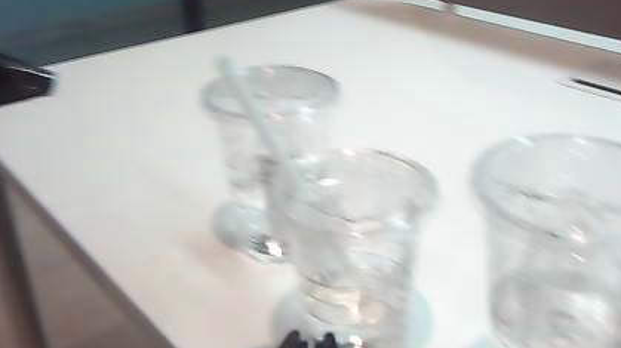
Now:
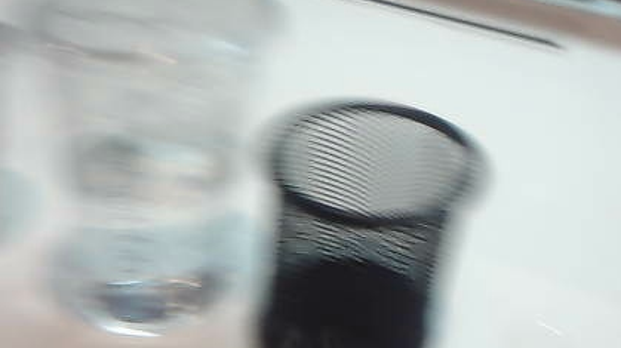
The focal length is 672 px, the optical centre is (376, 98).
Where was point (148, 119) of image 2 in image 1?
[582, 290]
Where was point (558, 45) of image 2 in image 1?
out of view
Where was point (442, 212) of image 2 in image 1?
out of view
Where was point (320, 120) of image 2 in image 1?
out of view
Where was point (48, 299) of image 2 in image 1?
out of view
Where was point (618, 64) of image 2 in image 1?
out of view
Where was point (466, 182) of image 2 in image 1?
out of view
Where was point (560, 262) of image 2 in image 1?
out of view
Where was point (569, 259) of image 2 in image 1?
out of view
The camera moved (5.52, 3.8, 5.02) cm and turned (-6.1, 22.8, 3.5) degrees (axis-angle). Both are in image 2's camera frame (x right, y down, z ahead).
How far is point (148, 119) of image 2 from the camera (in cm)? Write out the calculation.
In image 1: (582, 290)
Lens distortion: small
Without the rotation = (582, 290) rotated by (6.1, -22.8, -3.5) degrees = (315, 204)
Shift in x = 315 - 148 = 167 px
Pixels from centre = 315 - 376 = -61 px
Depth = (focal length * move right - pixels from centre * move ahead) / shift = (672 * 5.52 - (-61) * 5.02) / 167 = (3709.44 - (-306.22)) / 167 = 4015.66 / 167 = 24.0 cm
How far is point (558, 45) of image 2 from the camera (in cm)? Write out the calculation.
In image 1: out of view, so can't triangulate
Estimated depth ~ 67.2 cm
